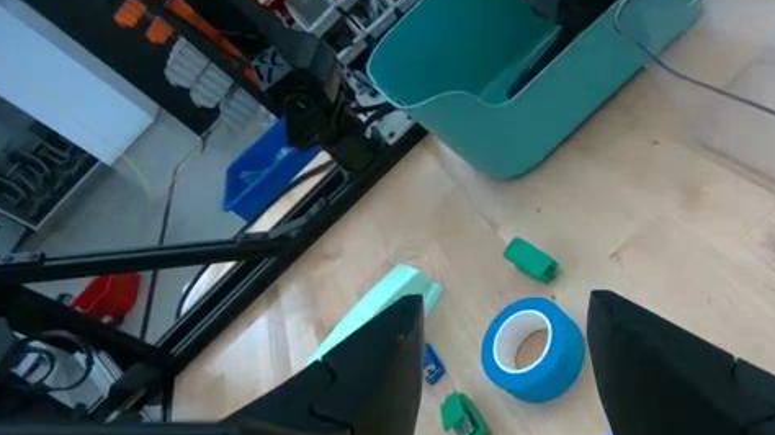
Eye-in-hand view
Query: Looking across the image horizontally, which side of the gripper fingers is the blue tape roll on?
Result: right
Query: I need the gripper to get closer to the blue tape roll. In the image, should it go down or up?
Result: down
